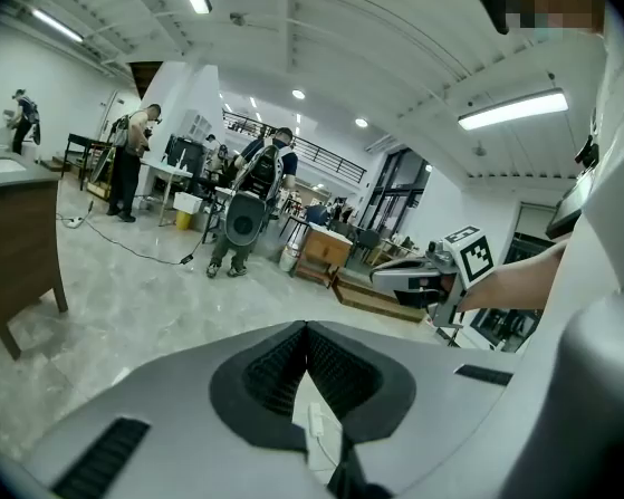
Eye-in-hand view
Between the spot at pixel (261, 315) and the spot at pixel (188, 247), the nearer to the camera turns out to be the spot at pixel (261, 315).
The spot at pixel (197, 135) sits 3.24 m from the camera.
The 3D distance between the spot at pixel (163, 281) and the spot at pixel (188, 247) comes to 0.76 m.
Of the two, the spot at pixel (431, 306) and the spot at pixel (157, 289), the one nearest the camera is the spot at pixel (431, 306).
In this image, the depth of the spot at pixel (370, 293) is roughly 2.59 m.
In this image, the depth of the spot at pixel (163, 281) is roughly 1.08 m.
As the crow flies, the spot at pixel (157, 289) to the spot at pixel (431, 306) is 1.55 m.
